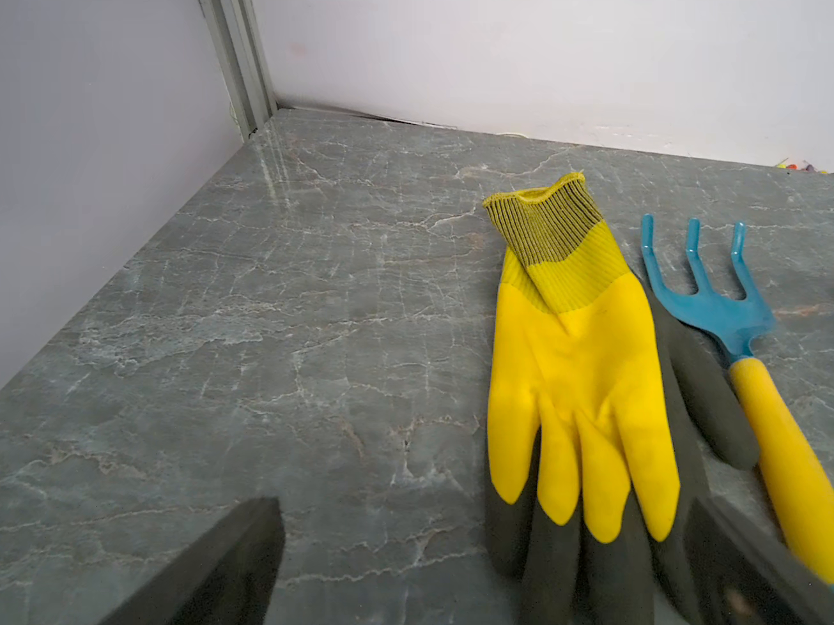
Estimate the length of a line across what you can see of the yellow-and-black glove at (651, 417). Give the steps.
Real span ≈ 12.0 cm
Edges: (487, 419), (743, 416)
Span in the image = √((743 - 487)² + (419 - 416)²) = 256 px
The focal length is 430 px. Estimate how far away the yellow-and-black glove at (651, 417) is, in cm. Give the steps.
Depth = focal length · real span / span in the image = 430 · 12.0 / 256 = 20.2 cm
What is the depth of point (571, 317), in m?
0.241
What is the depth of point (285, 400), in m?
0.216
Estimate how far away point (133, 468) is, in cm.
19.0
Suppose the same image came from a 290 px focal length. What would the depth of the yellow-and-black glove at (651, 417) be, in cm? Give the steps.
Depth = focal length · real span / span in the image = 290 · 12.0 / 256 = 13.6 cm
